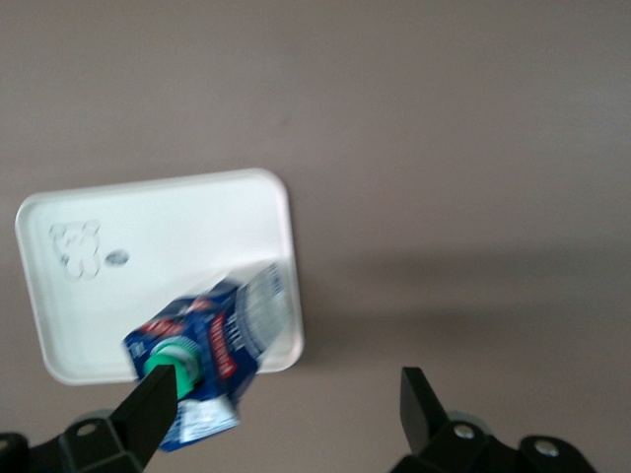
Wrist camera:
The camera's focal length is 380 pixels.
Q: Checking: how far is the point at 513,134 from my camera right now? [centimeters] Round it.
A: 38
Q: Which is the closer of the two, the point at 402,358 or the milk at 213,345?
A: milk at 213,345
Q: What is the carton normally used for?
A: holding a drink
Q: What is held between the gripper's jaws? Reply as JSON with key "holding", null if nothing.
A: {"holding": null}
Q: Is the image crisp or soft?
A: soft, slightly blurry
